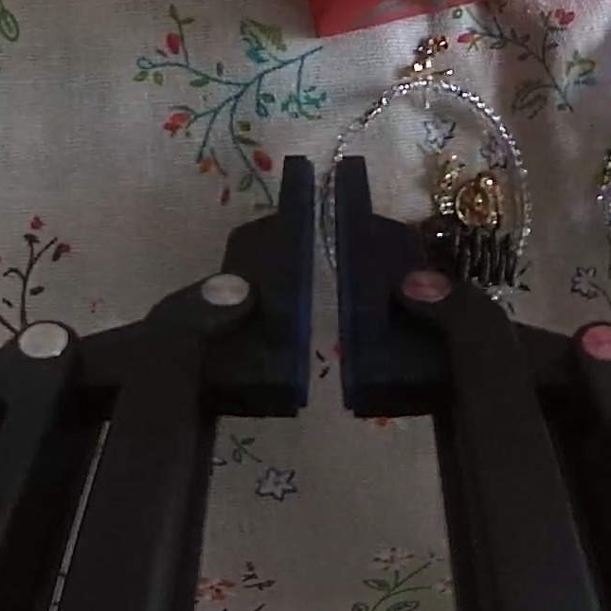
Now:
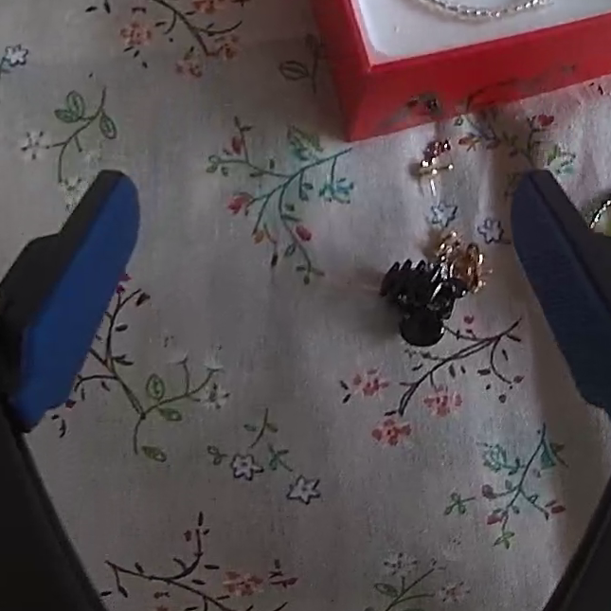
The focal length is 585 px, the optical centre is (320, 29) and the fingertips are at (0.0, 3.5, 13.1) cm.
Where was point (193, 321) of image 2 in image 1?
[125, 280]
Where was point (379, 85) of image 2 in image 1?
out of view
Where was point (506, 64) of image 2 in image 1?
out of view
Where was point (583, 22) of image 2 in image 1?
out of view
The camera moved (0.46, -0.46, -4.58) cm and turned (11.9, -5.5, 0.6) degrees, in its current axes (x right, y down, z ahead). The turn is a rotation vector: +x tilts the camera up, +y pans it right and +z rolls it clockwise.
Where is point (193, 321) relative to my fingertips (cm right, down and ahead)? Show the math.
In image 1: (125, 280)
Lens distortion: too large to triangulate
Estimated depth ~ 15.7 cm
Right of the camera ~ -3.8 cm
Down from the camera ~ 8.8 cm
Offset = (right, down, depth) - fingertips = (-3.8, 8.8, 15.7) - (0.0, 3.5, 13.1) = (-3.8, 5.3, 2.6) cm
If I closed now, would that point be between the fingertips? no
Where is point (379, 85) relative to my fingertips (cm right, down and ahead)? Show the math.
In image 1: out of view, so can't triangulate
Estimated depth ~ 14.7 cm
Right of the camera = (x - centre x) * depth / focal length = (379 - 320) * 14.7 / 585 = 1.5 cm
Down from the camera = (y - centre y) * depth / focal length = (85 - 29) * 14.7 / 585 = 1.4 cm
Offset = (right, down, depth) - fingertips = (1.5, 1.4, 14.7) - (0.0, 3.5, 13.1) = (1.5, -2.1, 1.6) cm
If I closed now, would that point be between the fingertips? no
